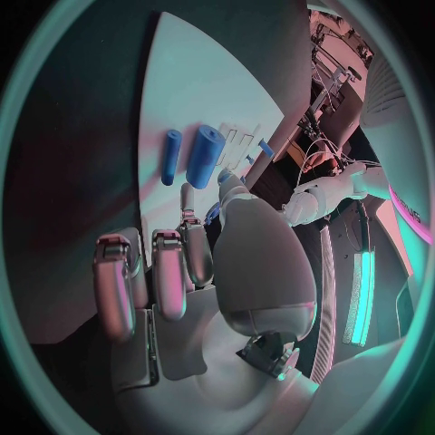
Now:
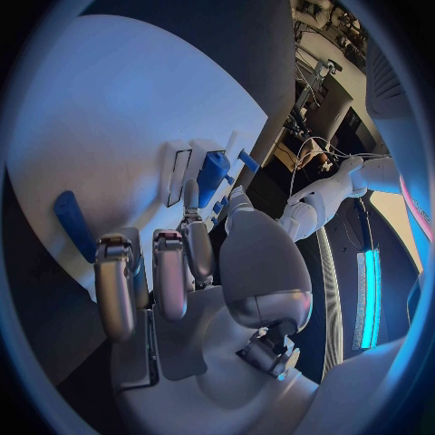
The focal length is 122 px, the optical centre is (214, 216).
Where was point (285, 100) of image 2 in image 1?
[300, 102]
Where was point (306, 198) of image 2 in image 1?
[310, 190]
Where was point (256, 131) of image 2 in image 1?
[274, 126]
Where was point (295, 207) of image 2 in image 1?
[300, 195]
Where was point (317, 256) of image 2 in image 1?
[318, 256]
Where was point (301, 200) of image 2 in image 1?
[306, 191]
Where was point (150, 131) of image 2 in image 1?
[218, 113]
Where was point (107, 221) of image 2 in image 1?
[178, 162]
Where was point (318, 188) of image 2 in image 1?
[322, 183]
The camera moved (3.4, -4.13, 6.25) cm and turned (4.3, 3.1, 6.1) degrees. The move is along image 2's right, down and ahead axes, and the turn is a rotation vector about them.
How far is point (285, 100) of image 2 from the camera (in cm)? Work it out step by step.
Same point in image 1: (300, 102)
Lens distortion: too large to triangulate
Depth by eye ≈ 28.7 cm
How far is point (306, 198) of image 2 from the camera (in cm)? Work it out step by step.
Same point in image 1: (310, 190)
Lens distortion: too large to triangulate
Depth by eye ≈ 30.8 cm
